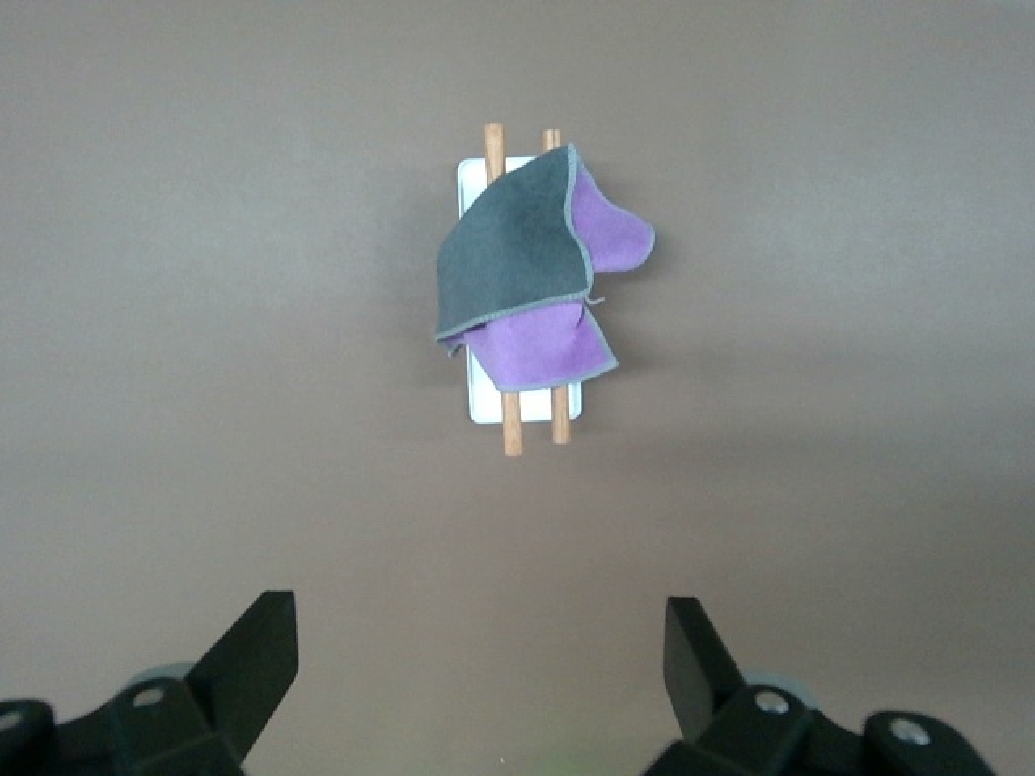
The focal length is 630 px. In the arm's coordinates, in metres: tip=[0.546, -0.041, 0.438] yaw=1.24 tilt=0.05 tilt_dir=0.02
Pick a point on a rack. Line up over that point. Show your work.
Rack: at (477, 398)
Spot straight below the gripper: (502, 421)
Gap right in the picture: about -0.024 m
Gap up in the picture: about 0.003 m
Picture right, in the arm's axes = (cos(yaw), sin(yaw)) = (cos(1.24), sin(1.24)) = (0.325, 0.946)
Picture up, in the arm's axes = (-sin(yaw), cos(yaw)) = (-0.946, 0.325)
Move = gap right * picture right + gap up * picture up = -0.024 * (0.325, 0.946) + 0.003 * (-0.946, 0.325) = (-0.011, -0.022) m
Target = tip + move = (0.546, -0.041) + (-0.011, -0.022) = (0.535, -0.063) m
Length of the move = sqrt((-0.011)^2 + (-0.022)^2) = 0.025 m
Lined up already (within 0.02 m)? 0.025 >= 0.02, so no
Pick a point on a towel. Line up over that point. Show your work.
Towel: at (528, 267)
Spot straight below the gripper: (502, 421)
Gap right in the picture: about 0.021 m
Gap up in the picture: about 0.115 m
Picture right, in the arm's axes = (cos(yaw), sin(yaw)) = (cos(1.24), sin(1.24)) = (0.325, 0.946)
Picture up, in the arm's axes = (-sin(yaw), cos(yaw)) = (-0.946, 0.325)
Move = gap right * picture right + gap up * picture up = 0.021 * (0.325, 0.946) + 0.115 * (-0.946, 0.325) = (-0.102, 0.057) m
Target = tip + move = (0.546, -0.041) + (-0.102, 0.057) = (0.444, 0.016) m
Length of the move = sqrt((-0.102)^2 + 0.057^2) = 0.117 m
Lined up already (within 0.02 m)? 0.117 >= 0.02, so no
